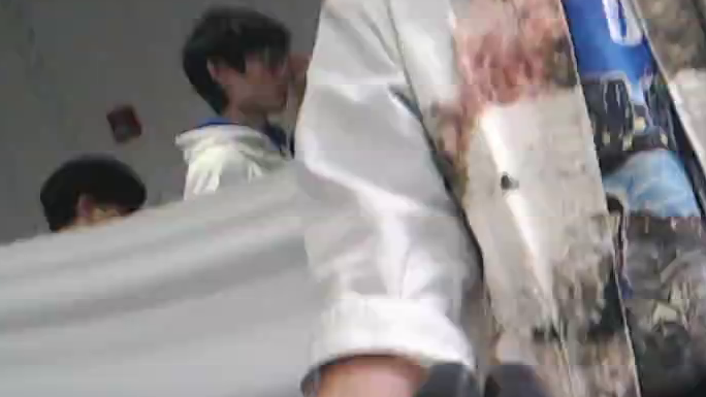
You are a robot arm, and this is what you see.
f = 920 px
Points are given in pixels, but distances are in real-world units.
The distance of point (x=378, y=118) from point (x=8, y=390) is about 0.616 metres.
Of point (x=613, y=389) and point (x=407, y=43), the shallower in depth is point (x=613, y=389).
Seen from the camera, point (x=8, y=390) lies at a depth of 1.040 metres.
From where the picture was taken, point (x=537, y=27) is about 0.593 metres away.
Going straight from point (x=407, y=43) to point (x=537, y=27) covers 0.091 metres.
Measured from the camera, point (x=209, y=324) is 1.002 metres away.
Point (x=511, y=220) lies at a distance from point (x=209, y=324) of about 0.505 metres.
